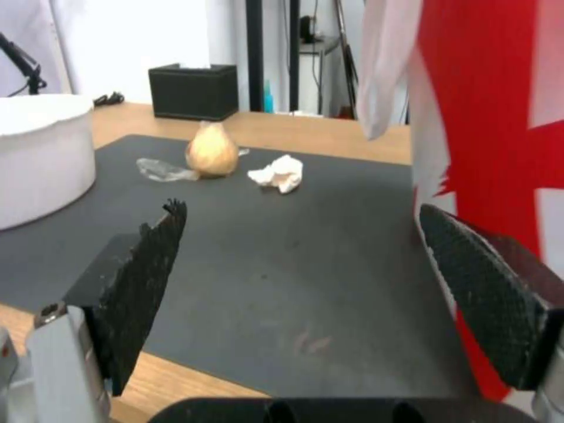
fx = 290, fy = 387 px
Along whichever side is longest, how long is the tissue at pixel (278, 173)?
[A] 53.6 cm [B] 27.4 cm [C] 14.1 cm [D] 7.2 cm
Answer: [D] 7.2 cm
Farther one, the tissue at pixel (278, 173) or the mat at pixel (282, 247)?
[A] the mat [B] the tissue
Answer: [B] the tissue
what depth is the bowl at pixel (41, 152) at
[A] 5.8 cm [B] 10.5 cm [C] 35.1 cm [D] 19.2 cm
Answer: [C] 35.1 cm
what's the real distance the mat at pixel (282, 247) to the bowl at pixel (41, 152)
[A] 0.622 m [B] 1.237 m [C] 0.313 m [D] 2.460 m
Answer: [C] 0.313 m
